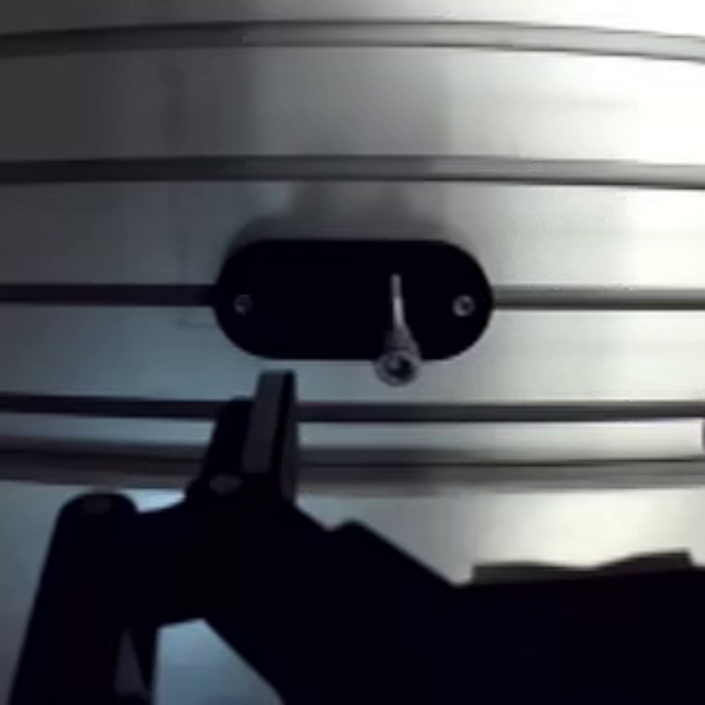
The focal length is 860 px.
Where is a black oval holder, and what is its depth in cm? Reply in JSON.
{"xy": [284, 297], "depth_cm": 31.6}
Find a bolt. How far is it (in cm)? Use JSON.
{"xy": [398, 329], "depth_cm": 28.9}
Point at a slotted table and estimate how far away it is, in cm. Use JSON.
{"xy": [645, 134], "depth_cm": 30.6}
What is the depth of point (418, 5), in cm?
29.2
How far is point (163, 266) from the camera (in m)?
0.326
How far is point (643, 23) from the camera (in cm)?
29.2
